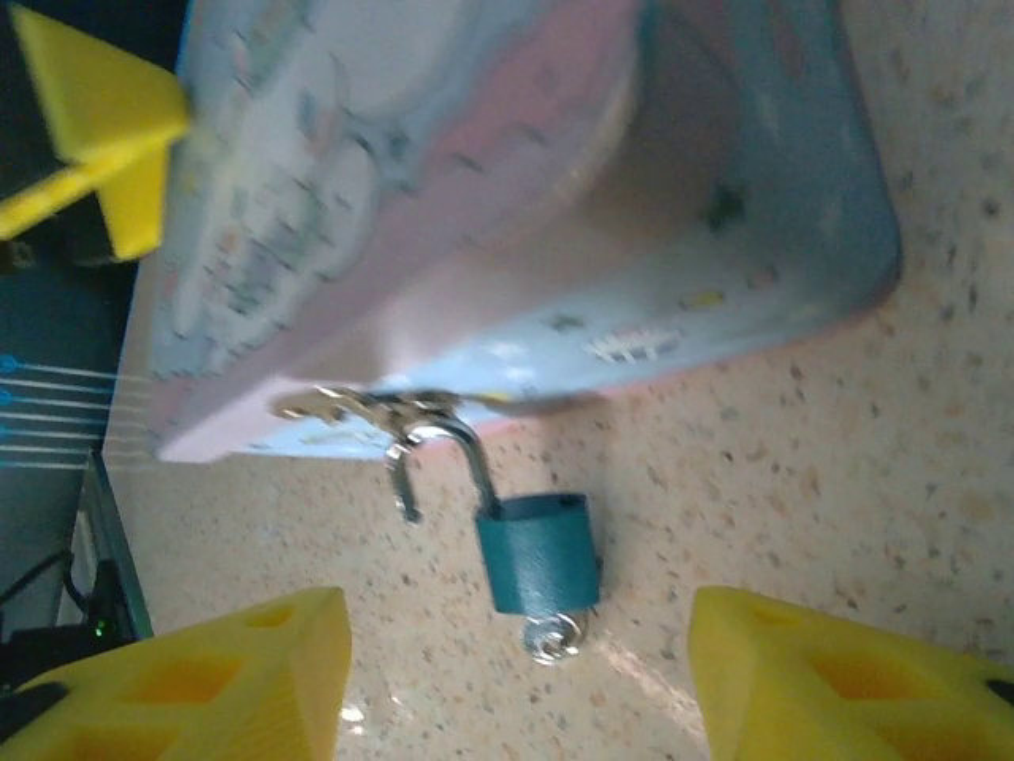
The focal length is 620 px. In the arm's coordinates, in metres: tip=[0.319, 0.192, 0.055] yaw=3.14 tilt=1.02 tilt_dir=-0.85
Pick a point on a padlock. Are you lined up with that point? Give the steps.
Padlock: at (539, 552)
Spot straight below the gripper: (689, 594)
Error right in the image ≈ -0.022 m
Error up in the image ≈ 0.008 m
Image right, in the arm's axes = (cos(yaw), sin(yaw)) = (cos(3.14), sin(3.14)) = (-1.000, 0.002)
Image up, in the arm's axes = (-sin(yaw), cos(yaw)) = (-0.002, -1.000)
Move = error right * image right + error up * image up = -0.022 * (-1.000, 0.002) + 0.008 * (-0.002, -1.000) = (0.022, -0.008) m
New position = tip + move = (0.319, 0.192) + (0.022, -0.008) = (0.341, 0.184) m
Length of the move = sqrt(0.022^2 + (-0.008)^2) = 0.023 m
Lined up (within 0.02 m)? 0.023 >= 0.02, so no
